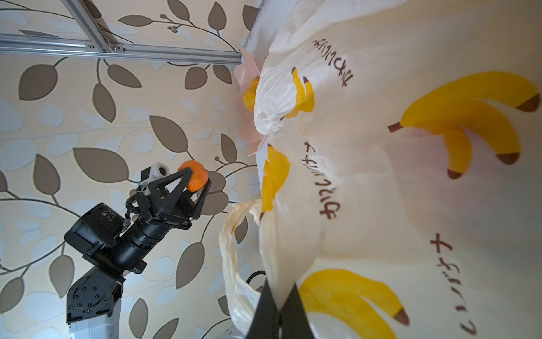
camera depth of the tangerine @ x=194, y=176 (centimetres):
39.3
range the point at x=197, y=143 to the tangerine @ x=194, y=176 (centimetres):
41.7
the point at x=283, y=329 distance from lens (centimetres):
6.5
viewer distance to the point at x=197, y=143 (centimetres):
77.4
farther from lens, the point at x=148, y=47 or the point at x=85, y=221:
point at x=148, y=47
